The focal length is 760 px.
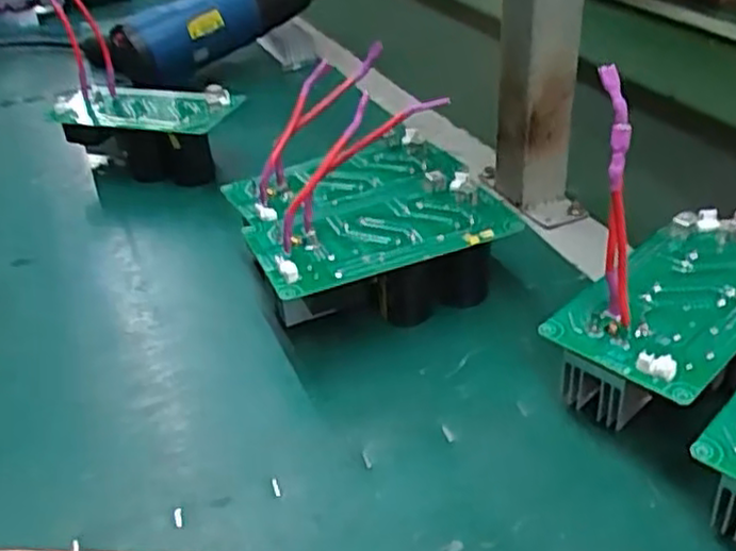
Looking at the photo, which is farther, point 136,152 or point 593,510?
point 136,152

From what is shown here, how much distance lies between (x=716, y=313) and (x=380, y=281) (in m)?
0.178

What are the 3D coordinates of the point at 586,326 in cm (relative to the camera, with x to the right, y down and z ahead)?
(10.8, 2.5, 37.5)

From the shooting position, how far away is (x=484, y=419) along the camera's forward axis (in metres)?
0.400

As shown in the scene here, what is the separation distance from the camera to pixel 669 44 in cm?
92.4

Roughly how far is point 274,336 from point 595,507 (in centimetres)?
21.0

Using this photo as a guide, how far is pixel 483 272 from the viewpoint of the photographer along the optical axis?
470 mm

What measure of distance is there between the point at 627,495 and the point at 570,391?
6.1 cm

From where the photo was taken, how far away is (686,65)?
3.069ft

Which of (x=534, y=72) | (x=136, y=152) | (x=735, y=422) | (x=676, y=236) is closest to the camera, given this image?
(x=735, y=422)

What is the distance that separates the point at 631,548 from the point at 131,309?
329 mm

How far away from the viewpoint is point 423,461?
0.380 meters

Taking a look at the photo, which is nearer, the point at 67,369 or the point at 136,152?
the point at 67,369

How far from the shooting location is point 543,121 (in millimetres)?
537

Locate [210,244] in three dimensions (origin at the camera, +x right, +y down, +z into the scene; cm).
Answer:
(-11.3, -2.3, 55.3)

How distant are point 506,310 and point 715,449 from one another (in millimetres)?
182

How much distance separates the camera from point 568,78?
1.756 ft

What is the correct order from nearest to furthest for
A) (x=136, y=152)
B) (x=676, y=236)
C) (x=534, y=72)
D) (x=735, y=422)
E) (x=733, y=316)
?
(x=735, y=422) → (x=733, y=316) → (x=676, y=236) → (x=534, y=72) → (x=136, y=152)

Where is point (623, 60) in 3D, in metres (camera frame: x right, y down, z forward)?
(0.309, -0.261, 0.911)

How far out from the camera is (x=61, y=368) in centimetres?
45.3

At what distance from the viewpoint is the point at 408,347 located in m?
0.452

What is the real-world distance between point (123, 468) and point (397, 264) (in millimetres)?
180

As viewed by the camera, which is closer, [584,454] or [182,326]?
[584,454]
